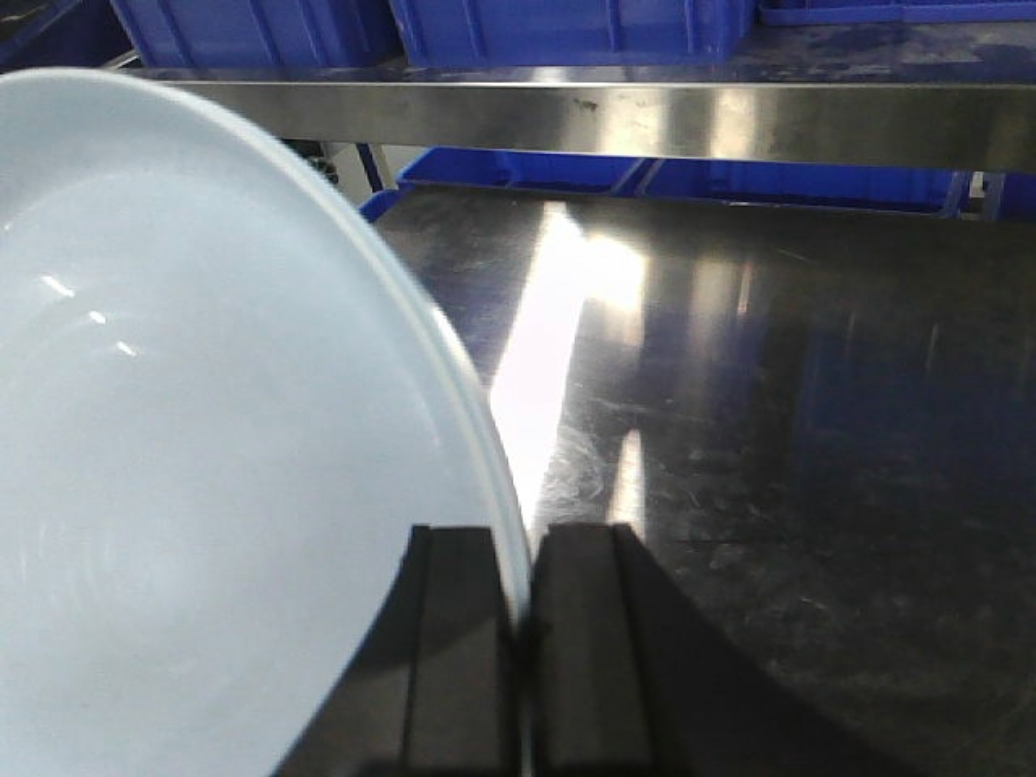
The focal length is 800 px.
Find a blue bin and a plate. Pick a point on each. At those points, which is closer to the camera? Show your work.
Blue bin: pixel (447, 33), depth ≈ 79.7 cm
Plate: pixel (238, 397), depth ≈ 16.5 cm
Compare the depths: 16.5 < 79.7
Answer: plate
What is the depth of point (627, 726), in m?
0.08
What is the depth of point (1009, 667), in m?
0.33
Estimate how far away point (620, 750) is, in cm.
7.5
